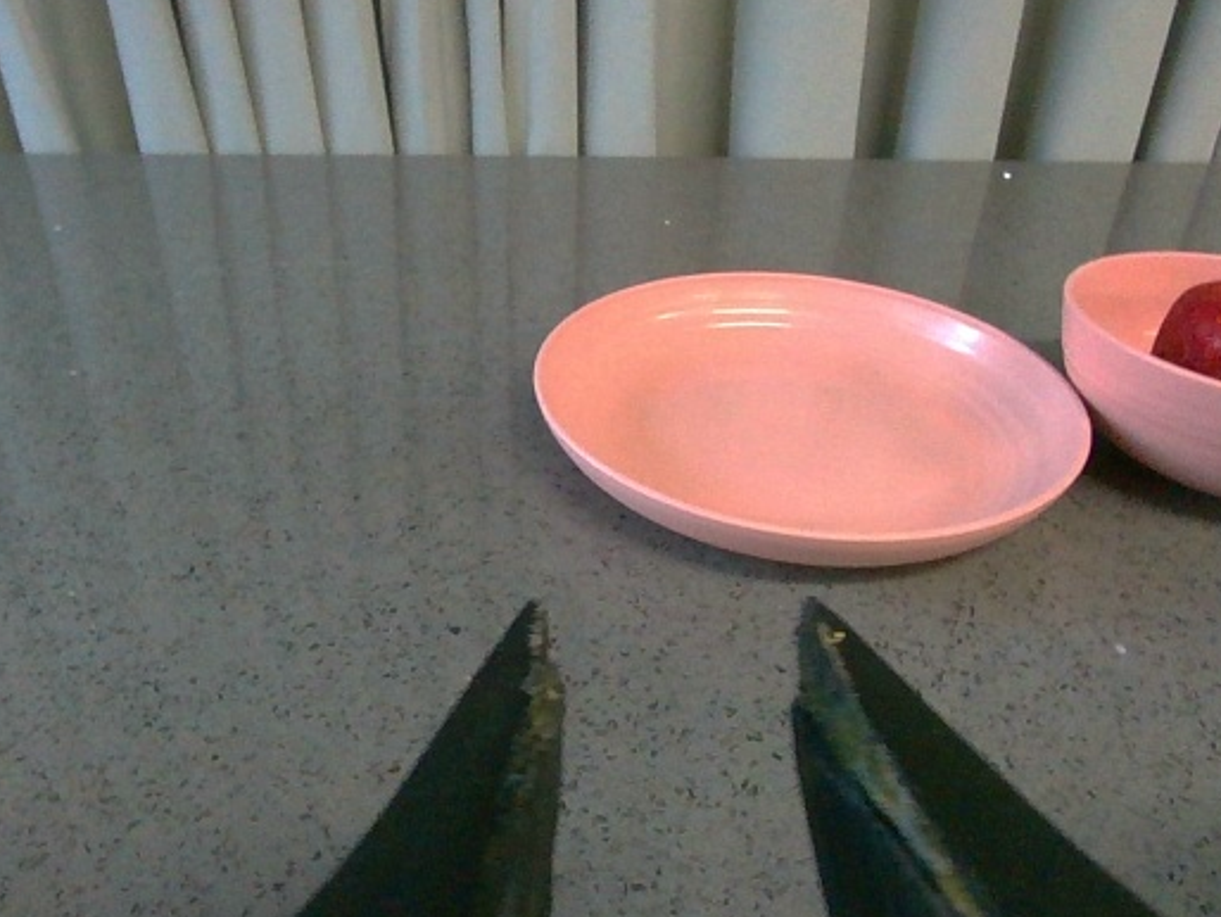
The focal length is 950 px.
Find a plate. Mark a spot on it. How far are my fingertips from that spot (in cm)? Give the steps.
Where the fingertips would meet: at (652, 612), depth ≈ 10.2 cm
Plate: at (789, 416), depth ≈ 36.8 cm
Forward = object depth - fingertip depth = 36.8 - 10.2 = 26.6 cm
Right of the fingertips ≈ 7.7 cm
Down from the fingertips ≈ -2.0 cm
Total distance = sqrt(forward^2 + right^2 + down^2) = sqrt(26.6^2 + 7.7^2 + (-2.0)^2) = 27.8 cm
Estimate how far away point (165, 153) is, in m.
0.71
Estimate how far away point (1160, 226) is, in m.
0.59
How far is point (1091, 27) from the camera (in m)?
0.67
